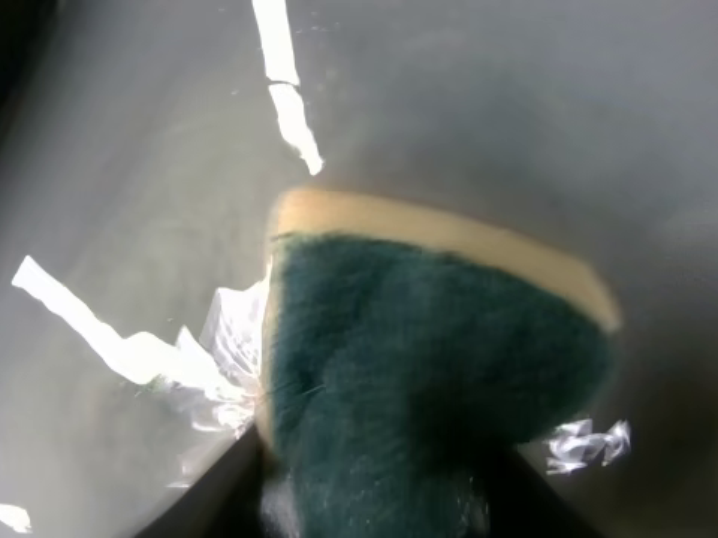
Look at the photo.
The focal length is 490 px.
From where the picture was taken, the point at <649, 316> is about 91 mm away.
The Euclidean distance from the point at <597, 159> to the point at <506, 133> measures 17 mm.
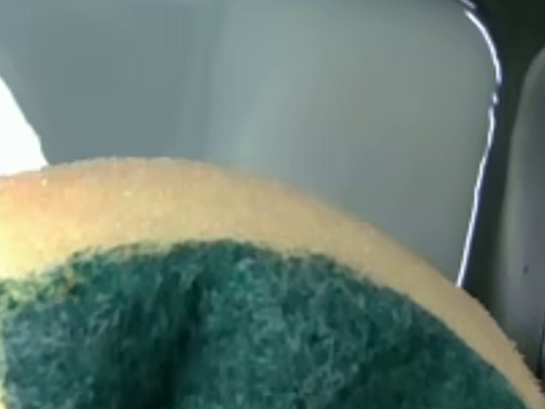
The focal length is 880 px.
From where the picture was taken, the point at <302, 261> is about 79 mm away.
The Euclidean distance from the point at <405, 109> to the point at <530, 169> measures 27 mm.
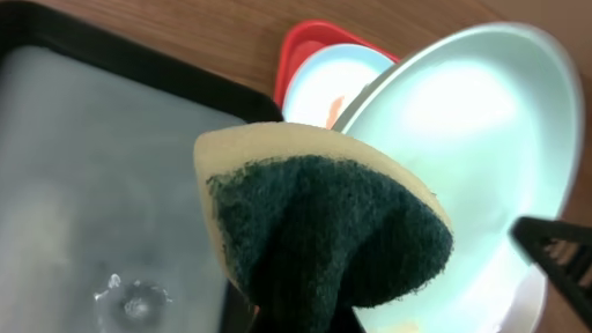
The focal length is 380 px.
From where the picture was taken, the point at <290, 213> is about 79 mm away.
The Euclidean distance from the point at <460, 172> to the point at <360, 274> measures 165 mm.
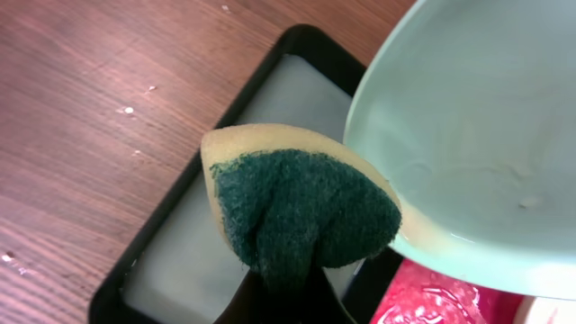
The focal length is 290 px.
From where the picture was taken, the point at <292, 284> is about 77 mm away.
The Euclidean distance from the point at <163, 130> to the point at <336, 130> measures 151 mm.
